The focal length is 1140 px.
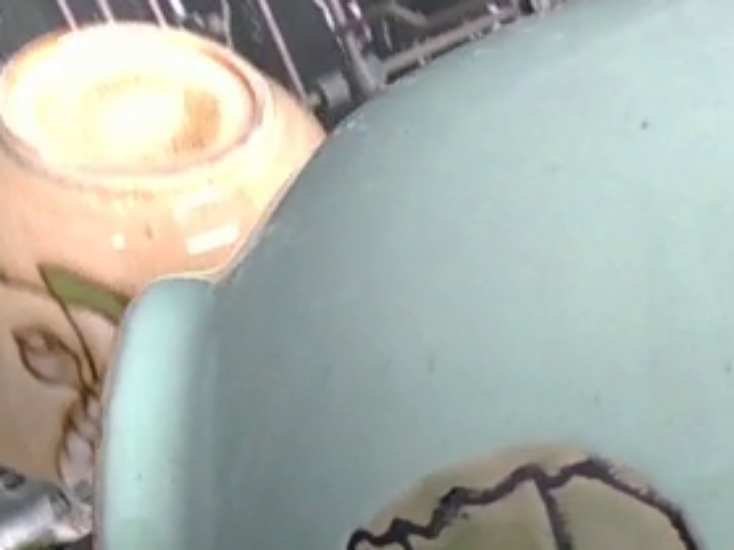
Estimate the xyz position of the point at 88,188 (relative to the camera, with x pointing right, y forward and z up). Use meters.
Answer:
(-0.055, 0.231, 0.017)

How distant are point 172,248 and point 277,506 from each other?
14.3 cm

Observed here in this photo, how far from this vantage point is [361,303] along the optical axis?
0.311 feet

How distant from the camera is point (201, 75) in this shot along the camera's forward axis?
26.7cm

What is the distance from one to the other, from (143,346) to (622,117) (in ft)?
0.166

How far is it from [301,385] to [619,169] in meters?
0.032

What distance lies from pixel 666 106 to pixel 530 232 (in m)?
0.015

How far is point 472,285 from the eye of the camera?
8.9 centimetres

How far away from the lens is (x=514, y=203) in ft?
0.299

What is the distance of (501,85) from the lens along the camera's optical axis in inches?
3.94

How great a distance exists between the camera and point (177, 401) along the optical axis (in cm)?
10.9

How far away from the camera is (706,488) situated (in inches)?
3.03

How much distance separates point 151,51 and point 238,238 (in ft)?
0.186

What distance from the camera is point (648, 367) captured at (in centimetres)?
8.1

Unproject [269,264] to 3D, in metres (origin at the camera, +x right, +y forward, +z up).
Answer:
(-0.009, 0.108, 0.001)

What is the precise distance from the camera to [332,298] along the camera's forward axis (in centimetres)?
9.7

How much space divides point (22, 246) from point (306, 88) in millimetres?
229

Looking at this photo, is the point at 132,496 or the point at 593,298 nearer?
the point at 593,298

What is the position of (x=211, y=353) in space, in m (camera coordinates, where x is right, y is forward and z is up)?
(-0.015, 0.109, -0.008)
